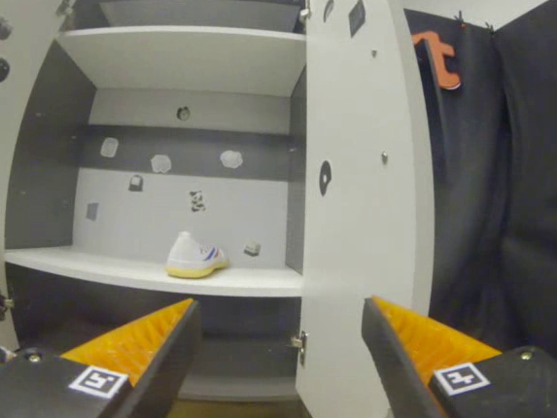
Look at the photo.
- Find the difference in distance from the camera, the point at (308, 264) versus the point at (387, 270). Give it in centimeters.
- My estimate is 18.9 centimeters.
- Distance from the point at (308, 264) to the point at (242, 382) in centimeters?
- Estimated: 24.5 centimeters.
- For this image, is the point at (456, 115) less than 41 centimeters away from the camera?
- no
